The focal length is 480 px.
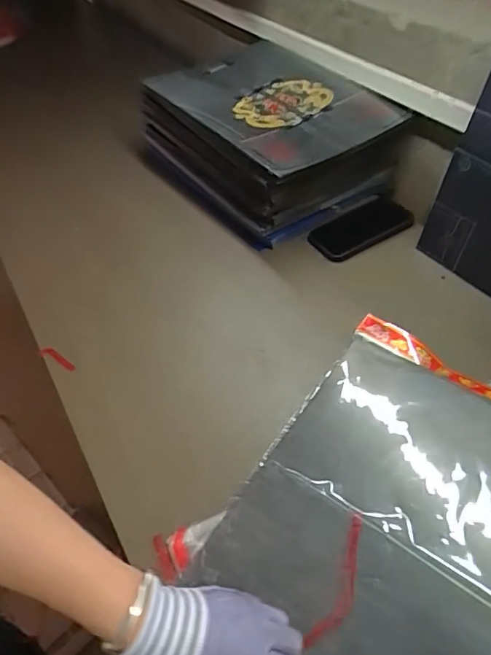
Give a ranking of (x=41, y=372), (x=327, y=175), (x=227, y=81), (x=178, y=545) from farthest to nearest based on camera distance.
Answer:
(x=41, y=372)
(x=227, y=81)
(x=327, y=175)
(x=178, y=545)

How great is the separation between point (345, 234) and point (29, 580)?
65.0 cm

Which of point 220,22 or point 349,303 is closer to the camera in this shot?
point 349,303

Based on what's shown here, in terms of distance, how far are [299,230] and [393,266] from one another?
0.162 meters

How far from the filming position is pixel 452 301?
677 mm

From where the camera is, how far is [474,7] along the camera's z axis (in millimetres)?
758

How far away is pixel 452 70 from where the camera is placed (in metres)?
0.671

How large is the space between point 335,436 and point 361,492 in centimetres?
6.7

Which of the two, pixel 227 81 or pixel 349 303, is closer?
pixel 349 303

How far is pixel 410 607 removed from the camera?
0.408 meters

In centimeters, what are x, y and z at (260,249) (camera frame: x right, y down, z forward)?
(2.4, -12.4, 76.7)

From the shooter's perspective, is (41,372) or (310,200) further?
(41,372)

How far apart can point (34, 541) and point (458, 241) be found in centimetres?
62.5

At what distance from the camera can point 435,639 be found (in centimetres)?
39.3

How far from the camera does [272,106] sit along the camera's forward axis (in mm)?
788

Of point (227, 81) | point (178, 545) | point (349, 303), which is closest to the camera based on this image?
point (178, 545)

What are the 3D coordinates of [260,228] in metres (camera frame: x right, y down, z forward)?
(0.023, -0.152, 0.740)

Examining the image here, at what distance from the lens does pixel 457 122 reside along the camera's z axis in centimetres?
73.0

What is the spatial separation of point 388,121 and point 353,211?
0.148 meters

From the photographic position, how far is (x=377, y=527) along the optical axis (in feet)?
1.458

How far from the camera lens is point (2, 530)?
0.318m

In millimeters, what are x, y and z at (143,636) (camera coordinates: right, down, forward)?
(-71, 217, 338)

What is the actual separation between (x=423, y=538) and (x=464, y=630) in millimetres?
72
